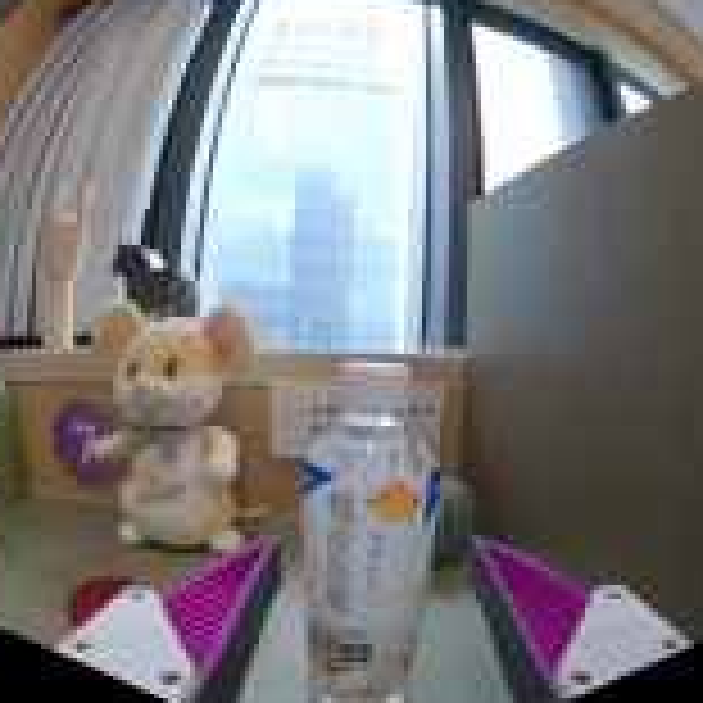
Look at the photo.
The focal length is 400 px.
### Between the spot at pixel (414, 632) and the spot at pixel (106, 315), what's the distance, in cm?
40.5 centimetres

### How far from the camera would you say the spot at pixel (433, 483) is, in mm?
164 millimetres

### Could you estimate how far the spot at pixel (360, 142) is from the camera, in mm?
1116 millimetres

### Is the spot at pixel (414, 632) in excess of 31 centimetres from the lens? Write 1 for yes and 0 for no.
0

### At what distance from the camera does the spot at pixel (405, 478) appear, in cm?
15.5 centimetres

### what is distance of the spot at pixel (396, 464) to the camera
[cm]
15.8 centimetres

